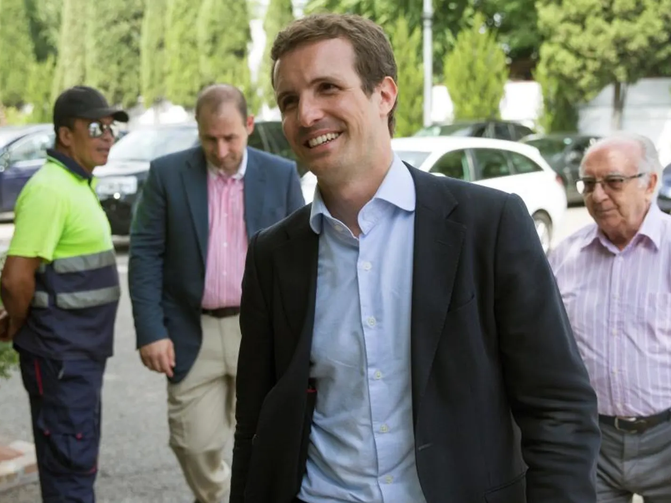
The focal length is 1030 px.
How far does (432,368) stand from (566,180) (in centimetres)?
1989

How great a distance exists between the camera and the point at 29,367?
4.20m

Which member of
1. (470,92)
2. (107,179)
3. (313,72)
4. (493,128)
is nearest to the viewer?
(313,72)

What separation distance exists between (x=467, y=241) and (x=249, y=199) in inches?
104

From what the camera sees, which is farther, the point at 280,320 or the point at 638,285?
the point at 638,285

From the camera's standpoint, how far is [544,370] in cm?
198

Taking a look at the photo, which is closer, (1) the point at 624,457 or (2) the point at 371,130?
(2) the point at 371,130

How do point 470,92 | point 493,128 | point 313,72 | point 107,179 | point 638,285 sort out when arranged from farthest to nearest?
point 470,92, point 493,128, point 107,179, point 638,285, point 313,72

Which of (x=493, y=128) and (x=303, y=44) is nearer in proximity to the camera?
(x=303, y=44)

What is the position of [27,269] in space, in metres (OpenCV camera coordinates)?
(-1.23, 0.07, 4.07)

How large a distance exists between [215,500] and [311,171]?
2.98 metres

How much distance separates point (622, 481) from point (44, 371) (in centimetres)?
228

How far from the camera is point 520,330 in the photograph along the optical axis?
1976 millimetres

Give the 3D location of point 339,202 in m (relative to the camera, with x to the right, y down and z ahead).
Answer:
(0.01, -0.10, 2.14)

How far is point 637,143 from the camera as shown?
344 cm

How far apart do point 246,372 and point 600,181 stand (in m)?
1.61

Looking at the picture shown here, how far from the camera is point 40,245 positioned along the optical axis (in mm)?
4083

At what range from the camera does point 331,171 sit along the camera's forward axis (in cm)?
205

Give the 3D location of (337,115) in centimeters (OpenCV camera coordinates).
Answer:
(0, -27, 201)

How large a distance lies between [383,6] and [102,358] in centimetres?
2906

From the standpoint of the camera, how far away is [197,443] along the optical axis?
15.1ft

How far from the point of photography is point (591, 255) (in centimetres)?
342

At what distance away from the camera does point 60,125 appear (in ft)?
14.6
